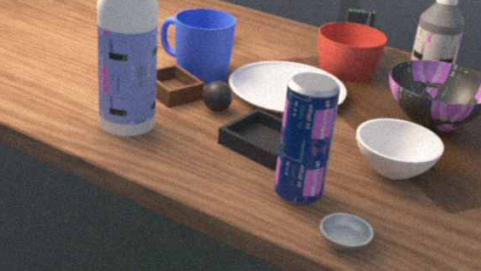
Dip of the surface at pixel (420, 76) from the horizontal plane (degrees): 63 deg
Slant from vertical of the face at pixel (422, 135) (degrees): 17 deg
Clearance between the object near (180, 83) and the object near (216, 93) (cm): 1.3 cm
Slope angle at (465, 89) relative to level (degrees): 60 deg
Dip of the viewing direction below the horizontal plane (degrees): 29 deg
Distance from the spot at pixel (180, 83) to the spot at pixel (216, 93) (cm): 9.8 cm
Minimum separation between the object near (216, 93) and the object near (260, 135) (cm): 3.8 cm
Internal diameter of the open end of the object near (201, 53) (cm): 8.2 cm
